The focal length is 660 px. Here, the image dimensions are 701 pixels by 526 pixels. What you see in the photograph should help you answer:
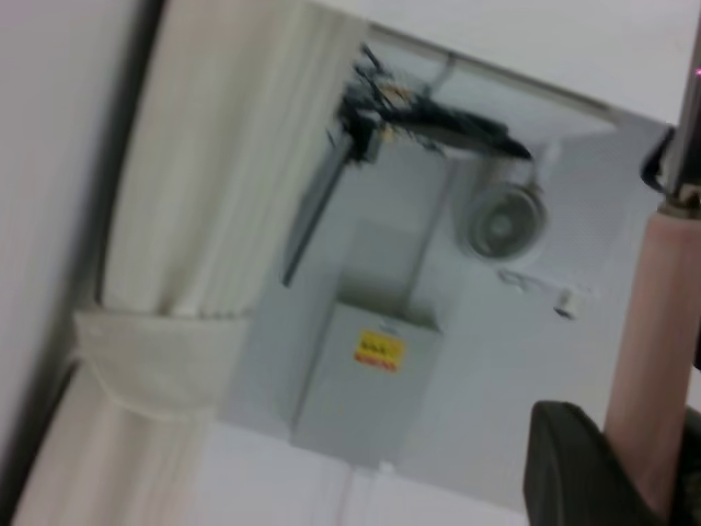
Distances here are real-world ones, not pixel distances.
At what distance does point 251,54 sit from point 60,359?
1.233 feet

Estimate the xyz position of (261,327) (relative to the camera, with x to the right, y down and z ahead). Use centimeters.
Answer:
(-30.6, 21.4, 244.7)

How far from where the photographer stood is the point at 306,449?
252.6cm

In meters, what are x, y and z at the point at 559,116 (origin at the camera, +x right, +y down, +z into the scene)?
(0.343, -0.244, 1.074)

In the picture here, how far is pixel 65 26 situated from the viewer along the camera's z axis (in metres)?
0.481

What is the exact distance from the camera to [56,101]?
0.509m

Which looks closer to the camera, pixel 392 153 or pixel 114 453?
pixel 114 453

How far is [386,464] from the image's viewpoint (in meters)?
2.532

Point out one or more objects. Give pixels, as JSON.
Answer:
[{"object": "pink spoon", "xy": [657, 330]}]

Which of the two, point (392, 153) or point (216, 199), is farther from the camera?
point (392, 153)

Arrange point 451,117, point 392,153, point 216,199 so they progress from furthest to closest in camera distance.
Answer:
point 392,153
point 451,117
point 216,199

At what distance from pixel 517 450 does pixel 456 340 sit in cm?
50.5

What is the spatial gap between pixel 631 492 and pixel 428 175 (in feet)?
7.606

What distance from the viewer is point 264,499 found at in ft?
8.423

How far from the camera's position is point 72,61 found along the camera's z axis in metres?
0.511

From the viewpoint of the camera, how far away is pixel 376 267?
2420 mm

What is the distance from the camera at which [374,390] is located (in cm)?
248.6

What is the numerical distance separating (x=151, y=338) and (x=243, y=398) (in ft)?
6.273
